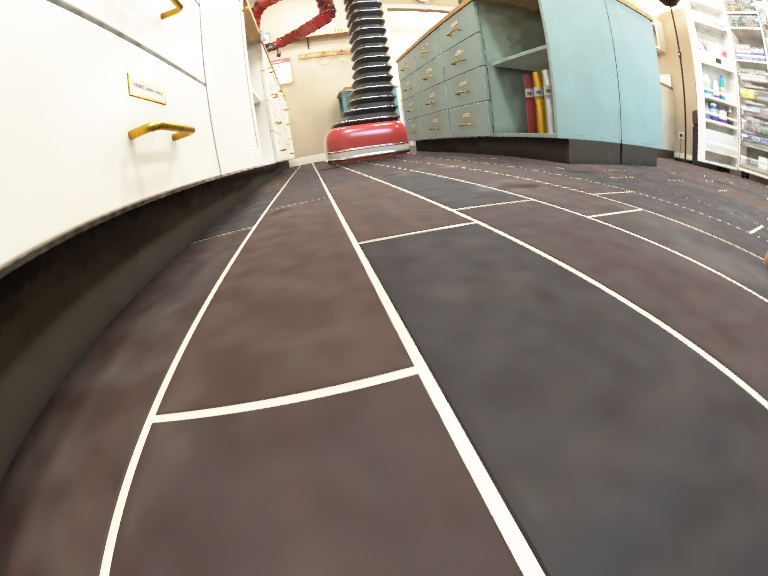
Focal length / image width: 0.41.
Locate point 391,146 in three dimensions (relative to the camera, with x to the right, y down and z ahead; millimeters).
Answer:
(45, -843, 1735)

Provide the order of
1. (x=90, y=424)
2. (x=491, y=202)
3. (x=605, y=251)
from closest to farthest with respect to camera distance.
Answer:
(x=90, y=424) < (x=605, y=251) < (x=491, y=202)

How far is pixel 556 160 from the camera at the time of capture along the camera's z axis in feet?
3.425

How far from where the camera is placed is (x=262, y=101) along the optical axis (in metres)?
1.389

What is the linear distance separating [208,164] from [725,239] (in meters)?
0.784

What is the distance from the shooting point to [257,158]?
0.900 m

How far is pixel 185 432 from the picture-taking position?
4.64 inches

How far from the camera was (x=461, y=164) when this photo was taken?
1.061 metres

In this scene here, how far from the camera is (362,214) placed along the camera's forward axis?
46.3 centimetres

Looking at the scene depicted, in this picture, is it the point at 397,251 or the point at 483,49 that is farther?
the point at 483,49

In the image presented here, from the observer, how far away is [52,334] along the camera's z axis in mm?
150

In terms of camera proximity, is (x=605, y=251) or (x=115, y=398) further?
(x=605, y=251)

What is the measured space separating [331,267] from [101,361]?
22.4 centimetres

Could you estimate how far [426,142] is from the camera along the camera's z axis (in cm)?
230.3

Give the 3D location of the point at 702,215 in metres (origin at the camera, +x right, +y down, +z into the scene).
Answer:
(0.552, -0.126, 0.329)

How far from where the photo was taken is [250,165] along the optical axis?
2.545 feet

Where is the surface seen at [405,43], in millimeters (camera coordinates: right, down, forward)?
(413, -4702, 4729)

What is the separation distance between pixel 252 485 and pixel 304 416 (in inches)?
1.56

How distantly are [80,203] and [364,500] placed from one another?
0.246 meters

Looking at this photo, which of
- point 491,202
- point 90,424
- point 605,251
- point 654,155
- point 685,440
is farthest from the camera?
point 654,155

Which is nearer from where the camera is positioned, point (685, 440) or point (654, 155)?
point (685, 440)

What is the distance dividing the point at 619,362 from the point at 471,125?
1642mm

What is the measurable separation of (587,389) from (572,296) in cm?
8.8
